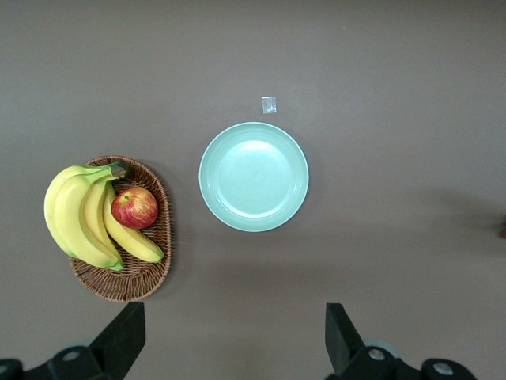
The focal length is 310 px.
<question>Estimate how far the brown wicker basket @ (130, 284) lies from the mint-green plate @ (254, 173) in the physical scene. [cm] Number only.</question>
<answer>32.5</answer>
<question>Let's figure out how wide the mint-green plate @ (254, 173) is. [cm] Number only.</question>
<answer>19.6</answer>
